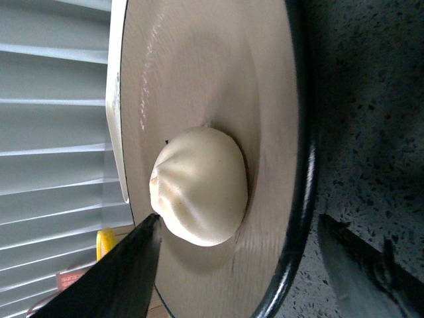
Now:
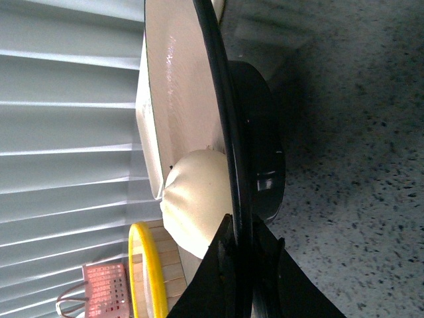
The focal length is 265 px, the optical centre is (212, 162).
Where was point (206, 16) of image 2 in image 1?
moved
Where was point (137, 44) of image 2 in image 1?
[105, 35]
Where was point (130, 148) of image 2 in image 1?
[103, 148]
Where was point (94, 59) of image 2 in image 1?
[57, 51]
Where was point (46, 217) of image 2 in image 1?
[13, 224]
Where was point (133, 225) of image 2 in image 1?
[99, 233]
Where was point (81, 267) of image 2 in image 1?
[56, 276]
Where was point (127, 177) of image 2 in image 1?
[101, 179]
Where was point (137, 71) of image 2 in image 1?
[107, 65]
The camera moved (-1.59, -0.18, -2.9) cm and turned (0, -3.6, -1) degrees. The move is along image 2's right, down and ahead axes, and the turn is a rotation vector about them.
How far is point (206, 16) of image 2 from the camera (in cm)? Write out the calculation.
Same point in image 1: it moved, so can't triangulate
Estimated depth: about 7.1 cm
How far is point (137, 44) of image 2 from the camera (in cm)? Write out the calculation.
Same point in image 1: (105, 35)
Lens distortion: small
With the camera's turn undone = (105, 35) rotated by (0, 3.6, 1) degrees = (126, 36)
Disparity in x = 126 - 137 = -11 px
Pixels from centre = 126 - 212 = -86 px
Depth = (focal length * move right - pixels from centre * move ahead) / disparity = (265 * (-1.59) - (-86) * (-2.9)) / (-11) = (-421.35 - 249.4) / (-11) = -670.75 / (-11) = 61.0 cm
